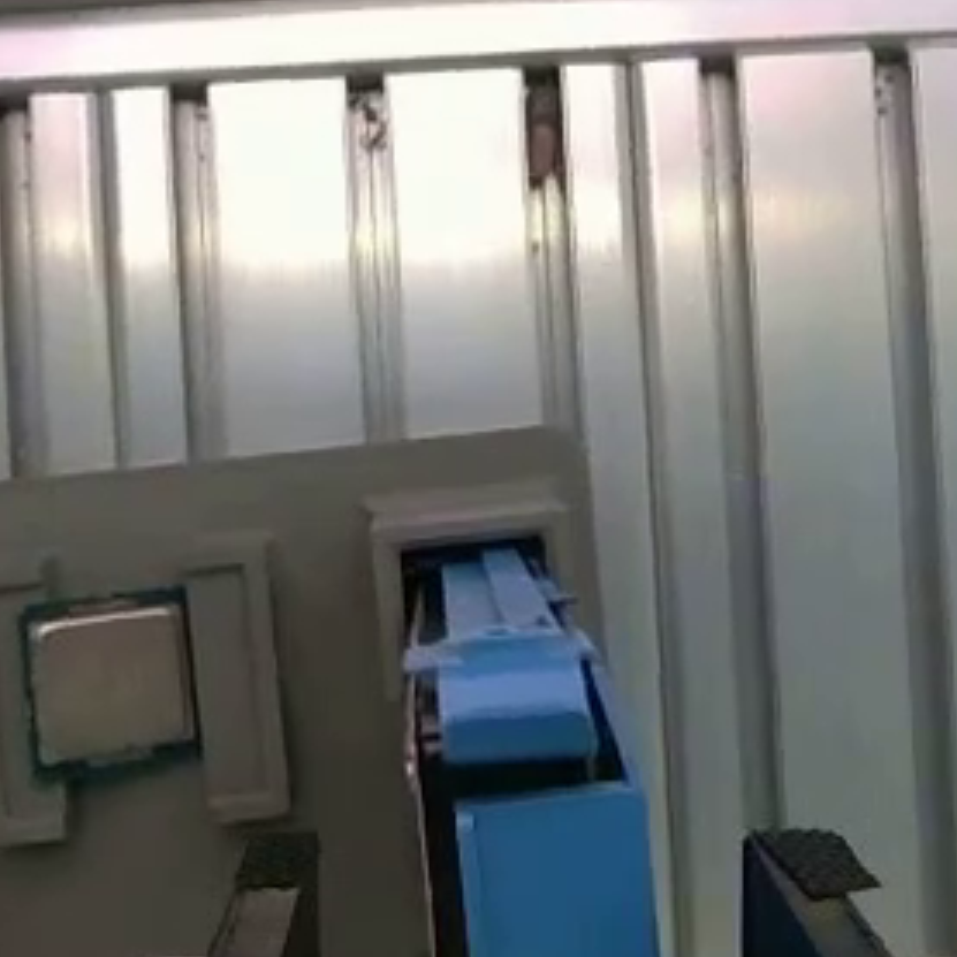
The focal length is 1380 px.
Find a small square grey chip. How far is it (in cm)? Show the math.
Position in the image: (105, 661)
Endpoints: (28, 689), (189, 674)
Apparent size = sqrt((189 - 28)^2 + (689 - 674)^2) = 162 px
Actual size ≈ 3.3 cm
Depth = focal length * actual size / apparent size = 1380 * 3.3 / 162 = 28.1 cm
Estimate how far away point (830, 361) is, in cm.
31.1
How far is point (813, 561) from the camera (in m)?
0.309
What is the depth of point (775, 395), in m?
0.310
